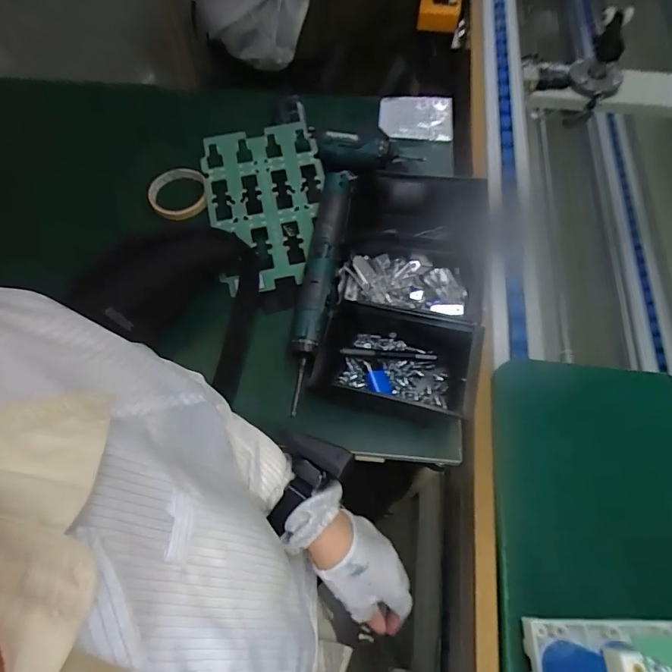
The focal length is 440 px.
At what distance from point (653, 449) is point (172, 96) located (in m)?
0.905

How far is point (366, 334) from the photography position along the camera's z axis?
534 millimetres

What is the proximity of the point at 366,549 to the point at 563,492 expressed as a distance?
0.209 meters

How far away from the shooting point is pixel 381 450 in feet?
1.611

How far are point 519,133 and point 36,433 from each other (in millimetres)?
755

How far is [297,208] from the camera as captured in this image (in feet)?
2.032

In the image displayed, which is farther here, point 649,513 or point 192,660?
point 649,513

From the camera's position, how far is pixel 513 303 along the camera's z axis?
58.3cm

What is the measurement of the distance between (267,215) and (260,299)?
0.400ft

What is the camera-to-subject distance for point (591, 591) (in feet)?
1.441

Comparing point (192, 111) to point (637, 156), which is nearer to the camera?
point (192, 111)

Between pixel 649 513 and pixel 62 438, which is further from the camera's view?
pixel 649 513

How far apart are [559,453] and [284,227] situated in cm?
44.1

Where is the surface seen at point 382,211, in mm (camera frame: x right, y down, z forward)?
(67, -180, 639)

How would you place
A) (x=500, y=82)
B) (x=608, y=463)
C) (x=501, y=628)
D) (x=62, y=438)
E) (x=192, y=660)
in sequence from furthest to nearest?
(x=500, y=82) → (x=608, y=463) → (x=501, y=628) → (x=192, y=660) → (x=62, y=438)

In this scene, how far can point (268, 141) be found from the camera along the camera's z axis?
0.648m

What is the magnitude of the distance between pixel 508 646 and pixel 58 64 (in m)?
1.275

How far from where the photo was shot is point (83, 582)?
0.593 feet

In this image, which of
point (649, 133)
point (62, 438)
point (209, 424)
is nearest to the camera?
point (62, 438)

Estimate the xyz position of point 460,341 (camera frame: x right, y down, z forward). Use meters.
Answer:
(0.147, 0.007, 0.524)

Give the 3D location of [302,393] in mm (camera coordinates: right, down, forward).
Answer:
(-38, 65, 504)

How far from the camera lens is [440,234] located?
558 mm

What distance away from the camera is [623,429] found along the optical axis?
1.401 ft
